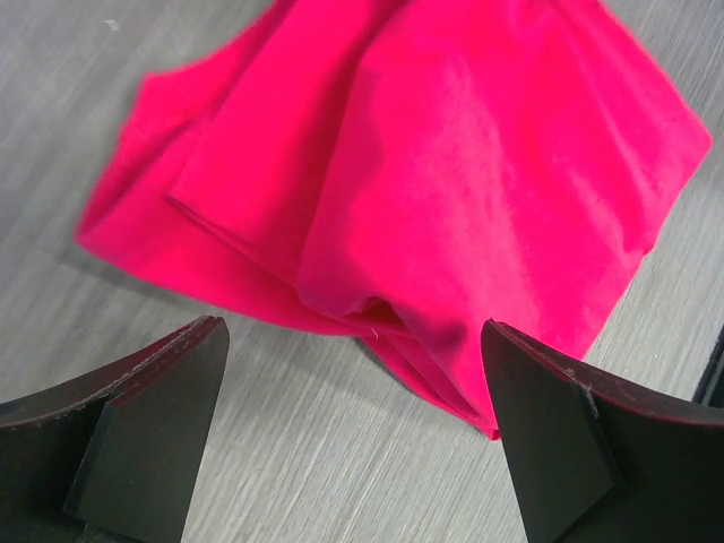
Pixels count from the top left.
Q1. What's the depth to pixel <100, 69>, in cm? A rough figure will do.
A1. About 18 cm

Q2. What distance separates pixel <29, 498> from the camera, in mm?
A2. About 62 mm

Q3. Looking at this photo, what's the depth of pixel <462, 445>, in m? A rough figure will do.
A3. About 0.26 m

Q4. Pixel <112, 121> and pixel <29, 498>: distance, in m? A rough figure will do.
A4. About 0.16 m

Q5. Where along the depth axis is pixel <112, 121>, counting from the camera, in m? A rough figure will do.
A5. About 0.18 m

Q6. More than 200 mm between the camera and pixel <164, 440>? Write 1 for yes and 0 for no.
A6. 0

